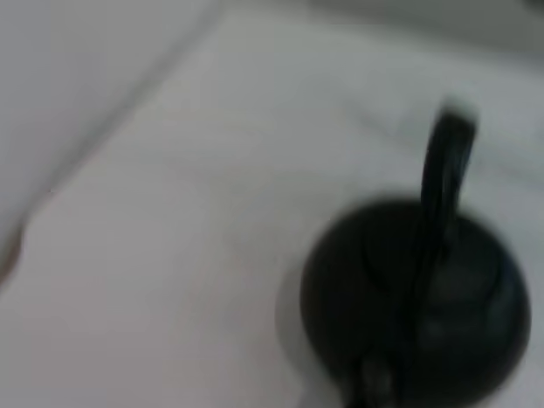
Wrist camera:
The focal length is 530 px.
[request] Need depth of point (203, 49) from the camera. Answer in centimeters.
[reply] 52.8
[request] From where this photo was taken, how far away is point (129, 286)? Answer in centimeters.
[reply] 33.8
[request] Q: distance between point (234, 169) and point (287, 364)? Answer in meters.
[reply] 0.166
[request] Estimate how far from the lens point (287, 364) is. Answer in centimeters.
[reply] 30.3
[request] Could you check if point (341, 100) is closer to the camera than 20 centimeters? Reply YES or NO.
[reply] NO.
